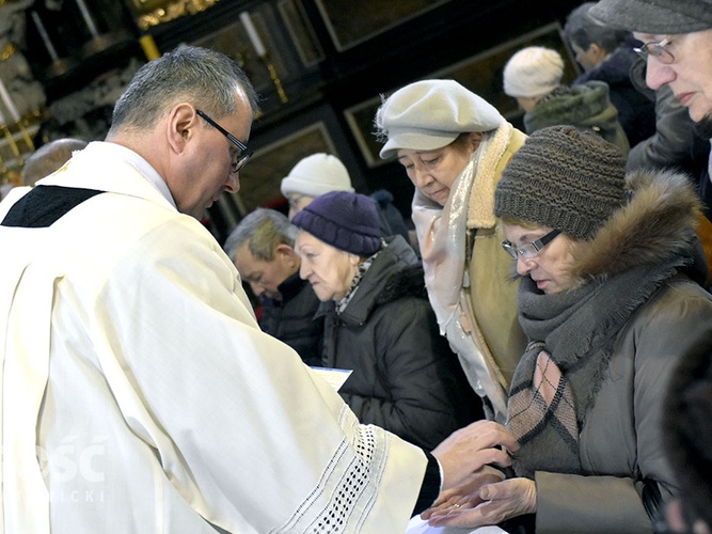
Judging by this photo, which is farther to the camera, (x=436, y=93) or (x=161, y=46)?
(x=161, y=46)

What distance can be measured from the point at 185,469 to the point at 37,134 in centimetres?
562

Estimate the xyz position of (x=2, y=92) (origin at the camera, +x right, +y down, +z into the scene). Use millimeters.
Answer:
(-2347, -1160, 5972)

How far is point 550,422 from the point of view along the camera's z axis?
7.73 ft

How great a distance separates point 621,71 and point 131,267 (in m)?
3.09

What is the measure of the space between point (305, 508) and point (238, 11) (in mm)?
5545

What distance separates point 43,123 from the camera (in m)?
7.04

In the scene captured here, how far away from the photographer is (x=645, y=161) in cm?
378

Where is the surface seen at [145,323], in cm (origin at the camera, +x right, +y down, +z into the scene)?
(-47, 12, 201)

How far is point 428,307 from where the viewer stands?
3.33m

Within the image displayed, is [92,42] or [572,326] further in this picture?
[92,42]

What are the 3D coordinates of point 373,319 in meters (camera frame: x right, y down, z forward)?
(0.06, 0.19, 3.33)

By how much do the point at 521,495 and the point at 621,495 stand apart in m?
0.24

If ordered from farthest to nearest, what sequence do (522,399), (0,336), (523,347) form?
(523,347)
(522,399)
(0,336)

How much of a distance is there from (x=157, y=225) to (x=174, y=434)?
0.49 meters

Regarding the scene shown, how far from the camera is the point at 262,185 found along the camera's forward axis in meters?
7.06

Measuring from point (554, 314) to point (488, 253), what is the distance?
25.3 inches

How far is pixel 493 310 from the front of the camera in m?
2.98

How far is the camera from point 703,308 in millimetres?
2173

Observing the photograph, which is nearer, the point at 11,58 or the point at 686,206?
the point at 686,206

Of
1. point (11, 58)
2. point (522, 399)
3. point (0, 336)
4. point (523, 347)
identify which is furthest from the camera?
point (11, 58)

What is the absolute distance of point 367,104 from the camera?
6932mm

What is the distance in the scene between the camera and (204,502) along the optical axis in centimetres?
205
